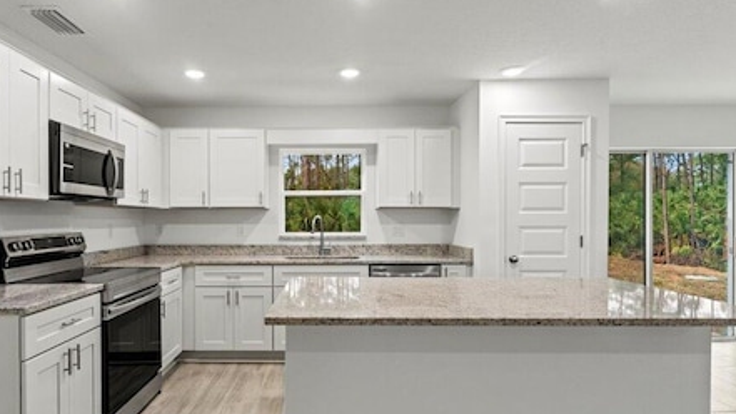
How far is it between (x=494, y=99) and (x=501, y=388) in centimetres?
273

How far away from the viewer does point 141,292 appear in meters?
3.62

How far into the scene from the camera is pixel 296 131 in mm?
5306

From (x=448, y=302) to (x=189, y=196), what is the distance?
337cm

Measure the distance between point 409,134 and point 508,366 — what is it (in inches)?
120

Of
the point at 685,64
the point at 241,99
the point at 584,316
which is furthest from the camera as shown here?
the point at 241,99

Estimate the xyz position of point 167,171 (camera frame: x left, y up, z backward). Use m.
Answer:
(1.85, 0.33, -5.13)

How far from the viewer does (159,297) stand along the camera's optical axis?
4034mm

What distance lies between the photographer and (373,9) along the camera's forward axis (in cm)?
310

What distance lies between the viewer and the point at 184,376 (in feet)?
14.4

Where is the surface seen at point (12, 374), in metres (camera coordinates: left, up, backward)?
(1.50, -0.71, -2.28)

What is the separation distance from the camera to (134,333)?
137 inches

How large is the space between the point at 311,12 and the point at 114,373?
91.1 inches

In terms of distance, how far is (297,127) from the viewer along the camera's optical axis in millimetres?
5476

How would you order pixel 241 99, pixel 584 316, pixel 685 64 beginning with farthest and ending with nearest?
pixel 241 99 → pixel 685 64 → pixel 584 316

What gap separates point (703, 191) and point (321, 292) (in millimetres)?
4839

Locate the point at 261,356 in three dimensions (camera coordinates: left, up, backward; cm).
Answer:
(95, -132, -491)

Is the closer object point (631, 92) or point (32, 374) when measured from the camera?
point (32, 374)

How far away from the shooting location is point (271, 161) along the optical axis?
5.55 m

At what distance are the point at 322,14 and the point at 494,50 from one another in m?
1.31

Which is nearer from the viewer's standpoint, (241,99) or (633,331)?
(633,331)

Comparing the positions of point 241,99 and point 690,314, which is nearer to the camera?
point 690,314

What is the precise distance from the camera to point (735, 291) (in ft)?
19.5
